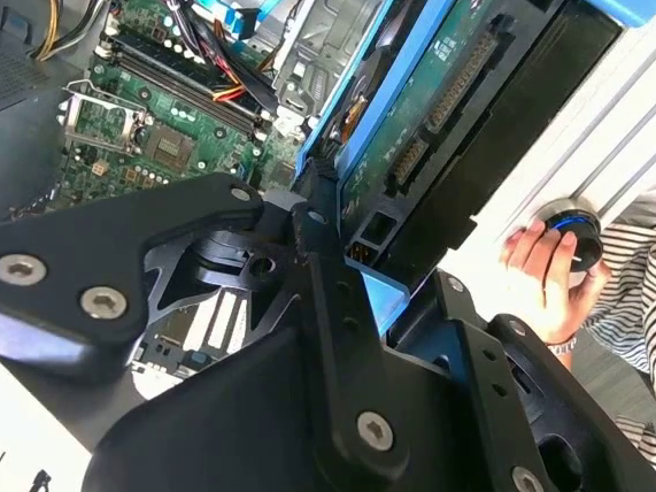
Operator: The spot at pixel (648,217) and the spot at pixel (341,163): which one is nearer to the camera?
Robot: the spot at pixel (341,163)
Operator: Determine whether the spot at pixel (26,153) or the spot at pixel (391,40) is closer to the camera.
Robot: the spot at pixel (391,40)
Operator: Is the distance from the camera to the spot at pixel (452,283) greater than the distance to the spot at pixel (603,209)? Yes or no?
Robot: no
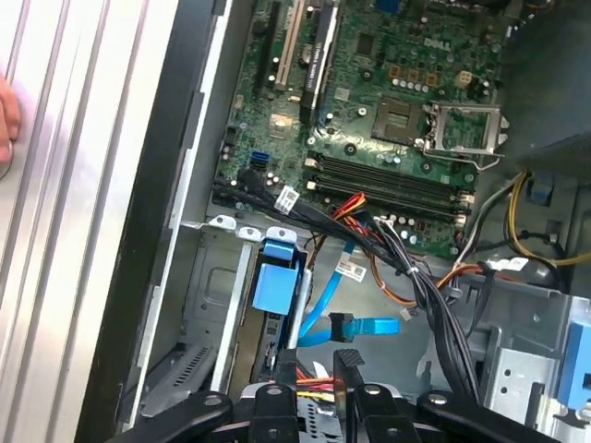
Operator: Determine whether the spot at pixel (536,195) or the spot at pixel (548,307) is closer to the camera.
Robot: the spot at pixel (548,307)
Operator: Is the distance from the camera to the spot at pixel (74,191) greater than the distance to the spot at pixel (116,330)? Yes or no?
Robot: yes
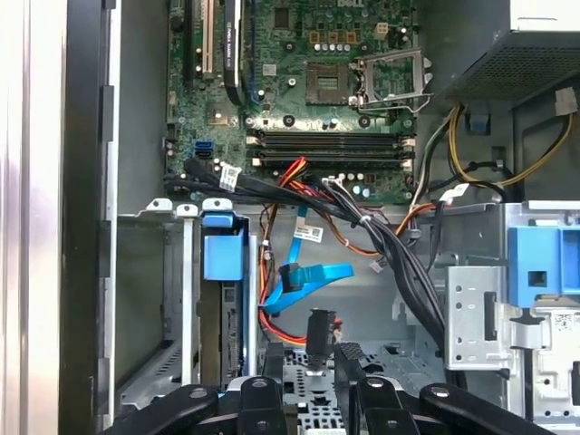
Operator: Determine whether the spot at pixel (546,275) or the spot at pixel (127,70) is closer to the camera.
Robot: the spot at pixel (546,275)
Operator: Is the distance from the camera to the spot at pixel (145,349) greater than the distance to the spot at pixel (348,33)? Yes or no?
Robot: no
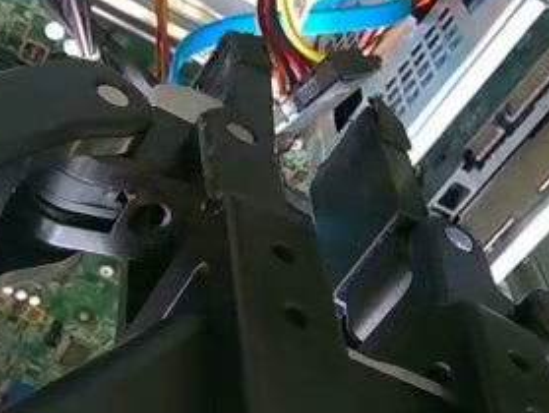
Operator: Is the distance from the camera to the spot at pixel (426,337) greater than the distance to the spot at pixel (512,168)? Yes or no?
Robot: no
